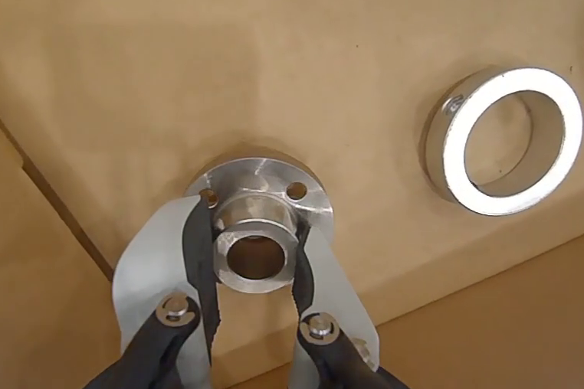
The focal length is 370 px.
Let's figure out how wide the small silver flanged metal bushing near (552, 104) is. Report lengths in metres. Close to 0.052 metres.
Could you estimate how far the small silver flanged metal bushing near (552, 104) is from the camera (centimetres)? 11.7 centimetres from the camera.
